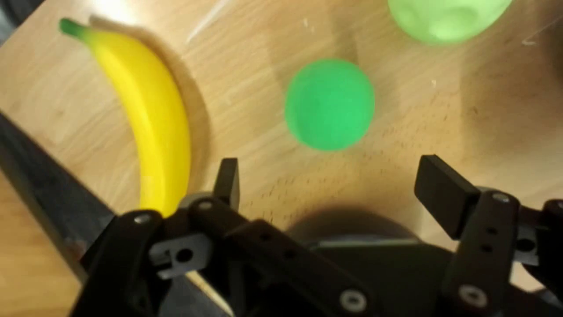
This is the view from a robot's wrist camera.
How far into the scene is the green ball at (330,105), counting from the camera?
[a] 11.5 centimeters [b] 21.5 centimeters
b
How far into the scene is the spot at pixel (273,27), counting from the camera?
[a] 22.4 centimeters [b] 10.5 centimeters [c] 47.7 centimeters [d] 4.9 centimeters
a
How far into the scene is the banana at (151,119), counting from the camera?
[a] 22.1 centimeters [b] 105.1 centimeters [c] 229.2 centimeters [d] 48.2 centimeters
a
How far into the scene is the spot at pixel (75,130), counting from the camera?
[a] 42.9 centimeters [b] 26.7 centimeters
b
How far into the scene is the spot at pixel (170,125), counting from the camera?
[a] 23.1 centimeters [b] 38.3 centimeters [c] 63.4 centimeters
a
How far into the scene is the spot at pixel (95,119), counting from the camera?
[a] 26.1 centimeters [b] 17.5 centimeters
a
